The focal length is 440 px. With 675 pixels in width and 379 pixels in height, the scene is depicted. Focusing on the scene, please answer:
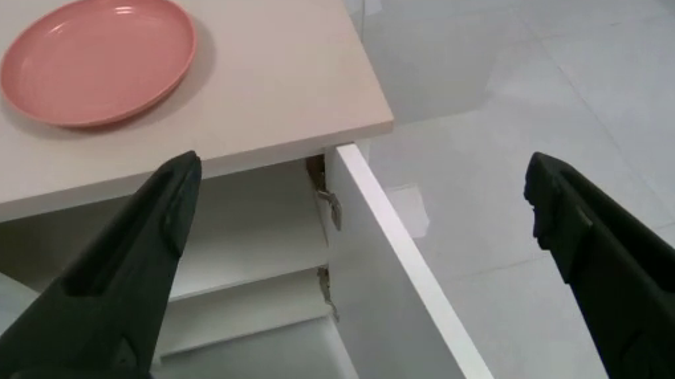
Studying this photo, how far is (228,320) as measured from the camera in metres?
0.898

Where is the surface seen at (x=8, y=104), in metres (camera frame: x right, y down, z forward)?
(-0.281, -0.073, 0.363)

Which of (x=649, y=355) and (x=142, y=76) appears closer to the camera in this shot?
(x=649, y=355)

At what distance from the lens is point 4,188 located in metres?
0.320

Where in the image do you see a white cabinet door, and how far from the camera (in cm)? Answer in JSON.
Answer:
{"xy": [405, 282], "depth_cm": 31.9}

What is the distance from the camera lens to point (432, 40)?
43.77 inches

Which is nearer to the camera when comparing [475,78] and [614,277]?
[614,277]

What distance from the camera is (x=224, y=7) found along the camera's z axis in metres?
0.431

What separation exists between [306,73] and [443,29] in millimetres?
833

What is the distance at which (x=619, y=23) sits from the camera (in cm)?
147.8

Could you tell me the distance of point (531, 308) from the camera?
102.2cm

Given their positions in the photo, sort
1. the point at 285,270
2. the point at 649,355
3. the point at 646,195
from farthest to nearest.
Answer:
the point at 646,195, the point at 285,270, the point at 649,355

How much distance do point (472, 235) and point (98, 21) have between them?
94.9 cm

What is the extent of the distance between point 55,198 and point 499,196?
1.060 m

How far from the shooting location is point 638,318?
8.1 cm

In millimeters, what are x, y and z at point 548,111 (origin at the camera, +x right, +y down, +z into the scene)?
(635, -235, 1303)

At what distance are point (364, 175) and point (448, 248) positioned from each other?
0.808 metres

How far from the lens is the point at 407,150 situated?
123.9cm
